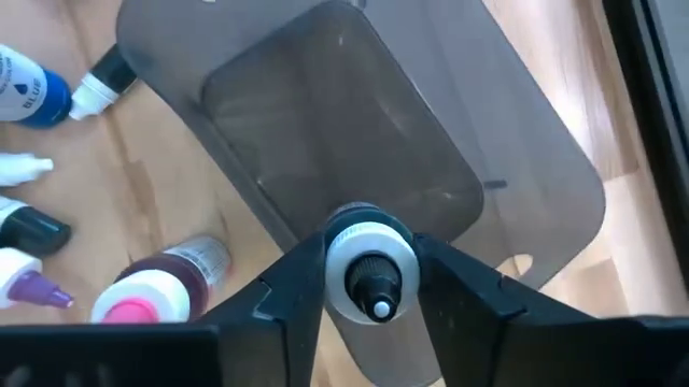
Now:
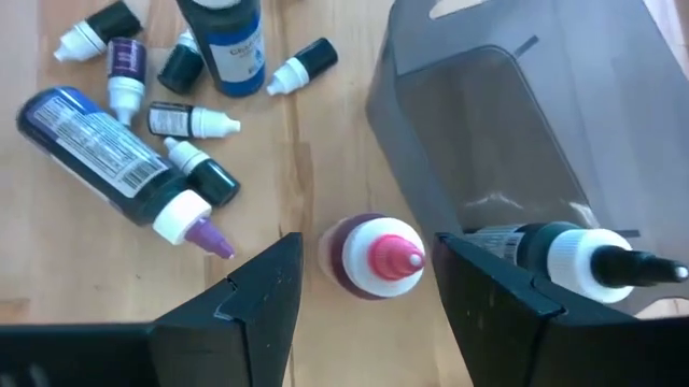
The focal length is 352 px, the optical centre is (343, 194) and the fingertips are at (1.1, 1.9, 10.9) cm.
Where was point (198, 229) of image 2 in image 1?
[22, 286]
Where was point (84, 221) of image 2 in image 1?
out of view
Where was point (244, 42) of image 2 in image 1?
out of view
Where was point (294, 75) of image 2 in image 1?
[94, 94]
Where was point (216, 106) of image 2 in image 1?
[24, 145]
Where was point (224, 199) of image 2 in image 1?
[53, 245]
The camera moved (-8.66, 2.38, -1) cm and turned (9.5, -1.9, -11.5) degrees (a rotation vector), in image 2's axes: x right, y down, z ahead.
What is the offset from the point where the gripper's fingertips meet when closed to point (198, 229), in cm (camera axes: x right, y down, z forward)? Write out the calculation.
In image 1: (22, 286)
Lens distortion: small
With the camera's turn undone = (22, 286) rotated by (-9.5, 1.9, 11.5) degrees = (12, 280)
Shift in x = 12 − 198 = -186 px
Pixels from centre = 12 − 343 = -331 px
Depth = (focal length × move right − pixels from centre × move ahead) / shift = (352 × (-8.66) − (-331) × (-1)) / (-186) = (-3048.32 − 331) / (-186) = -3379.32 / (-186) = 18.2 cm
Right of the camera = (x − centre x) × depth / focal length = (198 − 343) × 18.2 / 352 = -7.5 cm
Down from the camera = (y − centre y) × depth / focal length = (229 − 194) × 18.2 / 352 = 1.8 cm
Offset = (right, down, depth) − fingertips = (-7.5, 1.8, 18.2) − (1.1, 1.9, 10.9) = (-8.6, -0.1, 7.3) cm
Between the fingers? no
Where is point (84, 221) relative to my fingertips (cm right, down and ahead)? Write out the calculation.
In image 1: out of view, so can't triangulate
Depth by eye ≈ 18.9 cm
Right of the camera ≈ -14.1 cm
Down from the camera ≈ 1.5 cm
Offset = (right, down, depth) − fingertips = (-14.1, 1.5, 18.9) − (1.1, 1.9, 10.9) = (-15.2, -0.4, 8.0) cm
Between the fingers? no
